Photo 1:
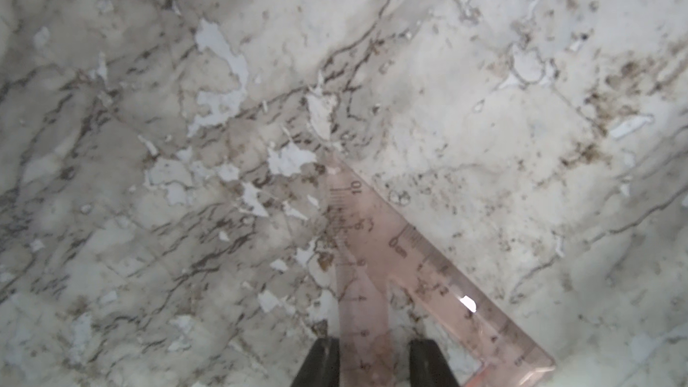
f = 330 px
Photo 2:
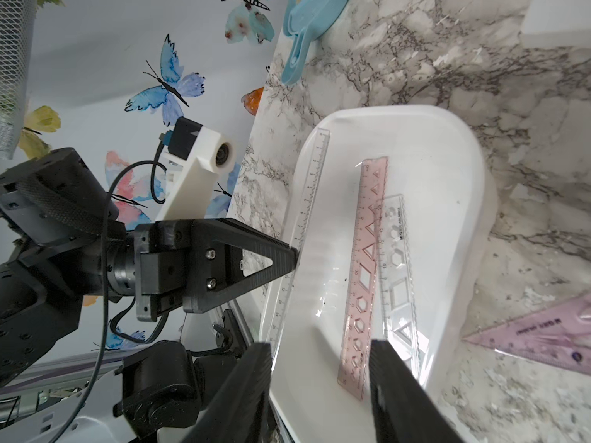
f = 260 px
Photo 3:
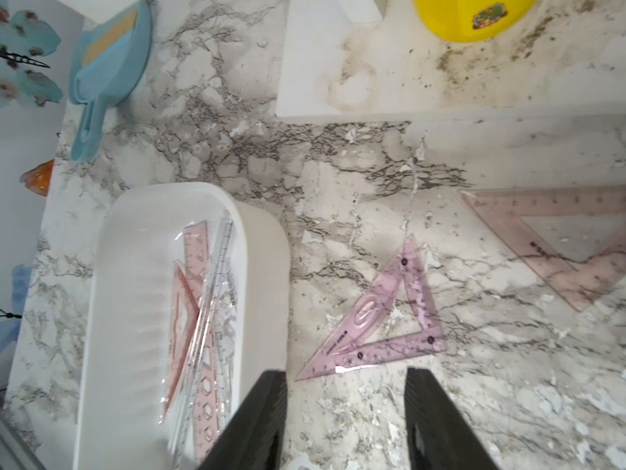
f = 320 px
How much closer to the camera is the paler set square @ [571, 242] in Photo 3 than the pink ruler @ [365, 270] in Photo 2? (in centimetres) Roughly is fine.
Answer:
7 cm
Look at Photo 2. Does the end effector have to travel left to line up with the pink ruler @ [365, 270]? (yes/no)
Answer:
No
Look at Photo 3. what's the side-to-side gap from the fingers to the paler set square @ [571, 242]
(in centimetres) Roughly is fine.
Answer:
13 cm right
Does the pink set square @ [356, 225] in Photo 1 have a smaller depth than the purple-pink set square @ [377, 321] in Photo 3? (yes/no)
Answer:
Yes
